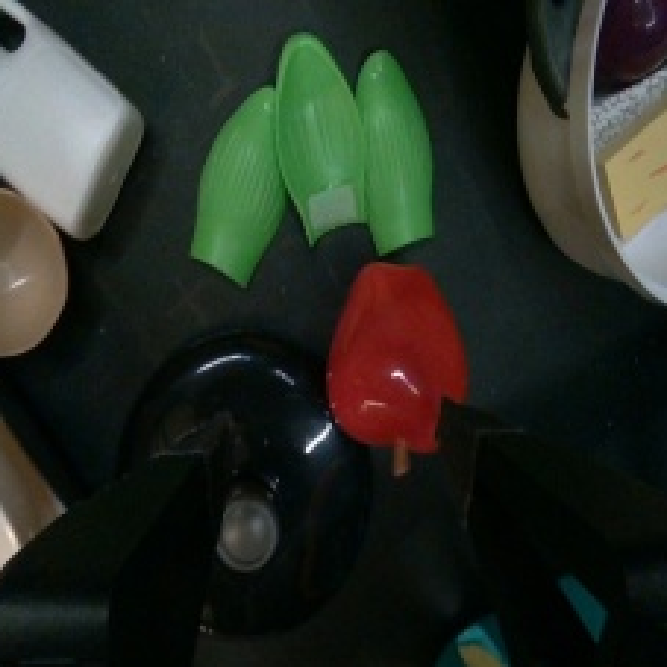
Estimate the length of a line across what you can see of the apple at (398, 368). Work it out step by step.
True size ≈ 4.8 cm
Edges: (327, 368), (465, 368)
Apparent size = 465 - 327 = 138 px
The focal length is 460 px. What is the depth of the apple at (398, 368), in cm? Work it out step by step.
Distance from the camera = focal length * true size / apparent size = 460 * 4.8 / 138 = 16.0 cm
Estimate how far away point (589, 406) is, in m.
0.216
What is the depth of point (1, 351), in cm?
15.6
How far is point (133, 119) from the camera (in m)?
0.154
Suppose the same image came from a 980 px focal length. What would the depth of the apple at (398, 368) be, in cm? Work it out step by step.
Distance from the camera = focal length * true size / apparent size = 980 * 4.8 / 138 = 34.1 cm
